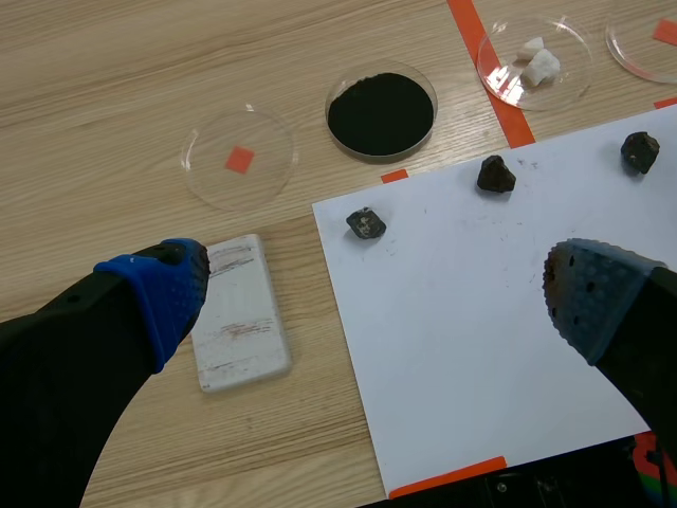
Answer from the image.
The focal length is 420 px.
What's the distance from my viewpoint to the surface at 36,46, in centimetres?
I'd say 39.2 cm.
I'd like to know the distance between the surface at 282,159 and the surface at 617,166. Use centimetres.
~25.2 cm
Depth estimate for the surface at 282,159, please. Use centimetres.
Roughly 33.1 cm from the viewpoint.
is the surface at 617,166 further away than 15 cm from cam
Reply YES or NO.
YES
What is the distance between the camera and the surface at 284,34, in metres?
The surface at 284,34 sits about 0.368 m away.
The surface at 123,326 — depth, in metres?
Close to 0.080 m.
